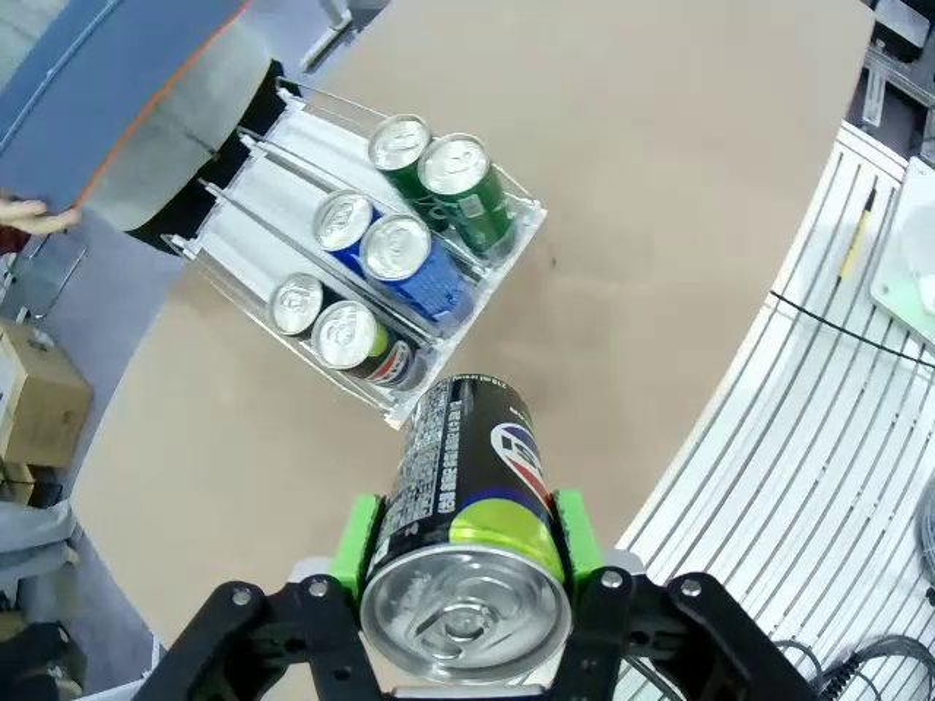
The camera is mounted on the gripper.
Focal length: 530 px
[request] First claim: the blue can at (403, 259) is closer to the camera than the black can at (465, 562). Second claim: the black can at (465, 562) is closer to the camera than the blue can at (403, 259). Which should be rejected, the first claim or the second claim?
[A] the first claim
[B] the second claim
[reply] A
[request] Sliding a ruler held flat across the picture from its bottom edge upward, which of the black can at (465, 562) or the blue can at (403, 259) does the ruler reach first?
[A] the black can
[B] the blue can
[reply] A
[request] If the lens is focused on the blue can at (403, 259), should I tell the photographer to turn the focus farther or nearer to sharpen the black can at (465, 562)?
[A] farther
[B] nearer
[reply] B
